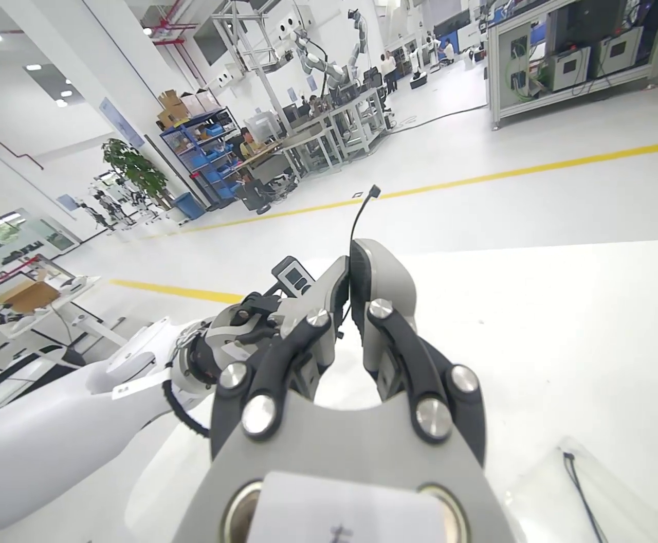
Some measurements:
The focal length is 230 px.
[INFO] lens-to-pixel (x=327, y=360) distance: 0.1 m
[INFO] pixel (x=415, y=133) distance to camera: 3.8 m
[INFO] pixel (x=348, y=197) depth (from camera): 2.8 m
[INFO] range to pixel (x=457, y=115): 3.6 m
[INFO] farther one between pixel (x=594, y=113) and pixel (x=581, y=425): Pixel (x=594, y=113)
